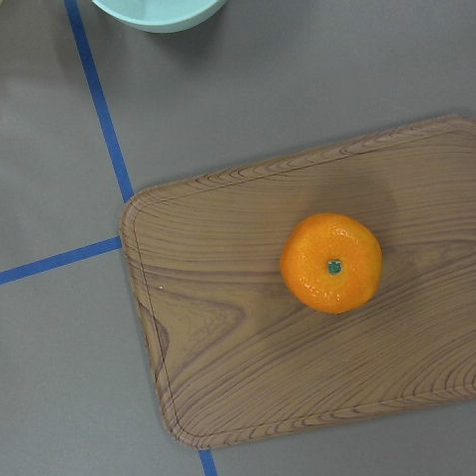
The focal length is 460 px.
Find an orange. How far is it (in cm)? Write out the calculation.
Location: (331, 255)
Edge pixels: (283, 249), (379, 276)
Apparent span = √((379 − 283)² + (276 − 249)²) = 100 px
Actual span ≈ 6.8 cm
Distance from the camera = focal length × actual span / apparent span = 460 × 6.8 / 100 = 31.3 cm
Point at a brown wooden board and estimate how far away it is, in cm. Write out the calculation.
Location: (252, 366)
Edge pixels: (300, 151), (361, 418)
Apparent span = √((361 − 300)² + (418 − 151)²) = 274 px
Actual span ≈ 21.7 cm
Distance from the camera = focal length × actual span / apparent span = 460 × 21.7 / 274 = 36.4 cm
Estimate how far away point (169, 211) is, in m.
0.374
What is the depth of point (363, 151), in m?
0.361
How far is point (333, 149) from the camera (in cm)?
36.4
